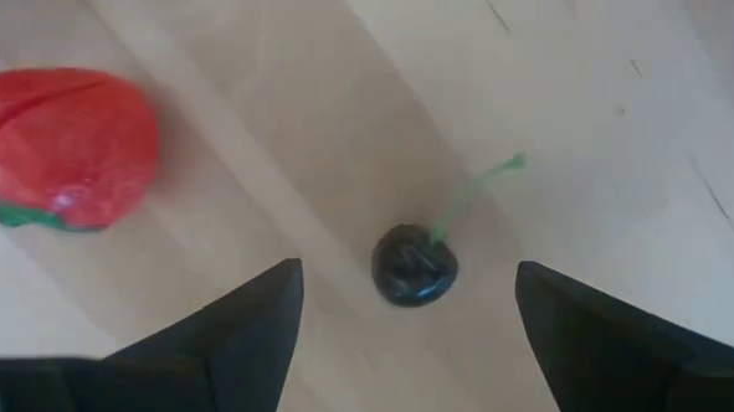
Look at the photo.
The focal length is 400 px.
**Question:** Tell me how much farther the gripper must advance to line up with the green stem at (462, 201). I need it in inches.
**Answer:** 0.8in ahead.

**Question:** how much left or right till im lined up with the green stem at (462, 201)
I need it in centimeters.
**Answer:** Best guess: 1.7cm to the right.

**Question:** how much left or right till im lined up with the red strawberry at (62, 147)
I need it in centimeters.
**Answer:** 8.4cm to the left.

